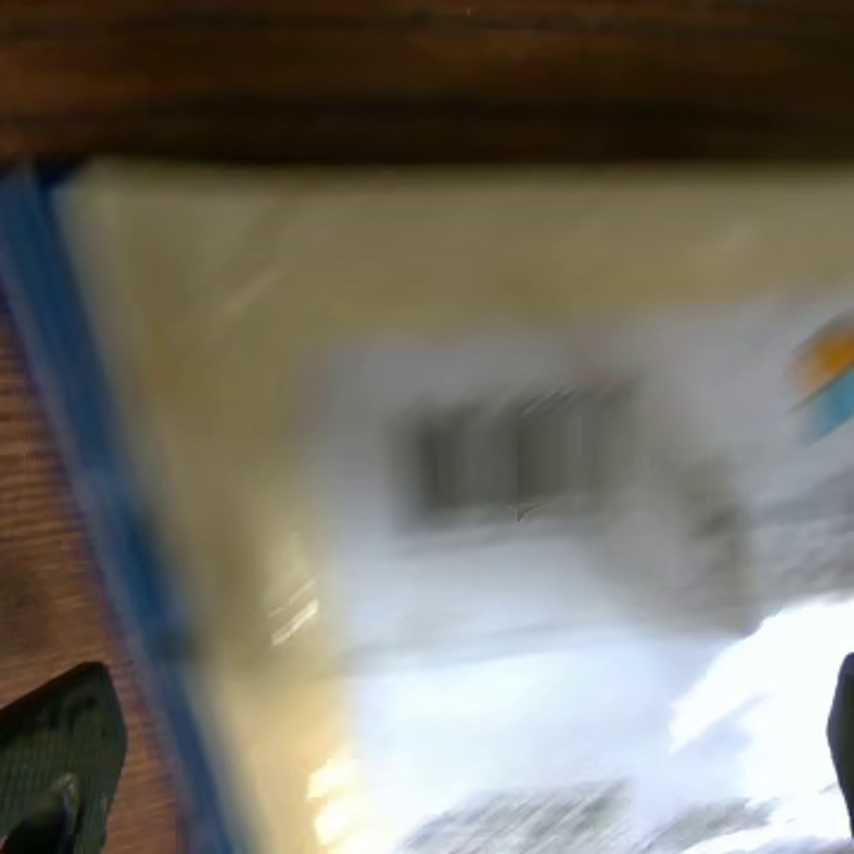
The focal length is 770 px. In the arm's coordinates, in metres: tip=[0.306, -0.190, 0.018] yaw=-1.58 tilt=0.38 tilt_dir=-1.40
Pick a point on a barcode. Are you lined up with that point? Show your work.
Barcode: at (513, 459)
Going straight down, the gripper lands at: (404, 573)
Gap right in the picture: about 0.018 m
Gap up in the picture: about 0.017 m
Picture right, in the arm's axes = (cos(yaw), sin(yaw)) = (cos(-1.58), sin(-1.58)) = (-0.009, -1.000)
Picture up, in the arm's axes = (-sin(yaw), cos(yaw)) = (1.000, -0.009)
Move = gap right * picture right + gap up * picture up = 0.018 * (-0.009, -1.000) + 0.017 * (1.000, -0.009) = (0.017, -0.018) m
Goal = tip + move = (0.306, -0.190) + (0.017, -0.018) = (0.323, -0.208) m
Length of the move = sqrt(0.017^2 + (-0.018)^2) = 0.025 m
Lined up (within 0.02 m)? 0.025 >= 0.02, so no
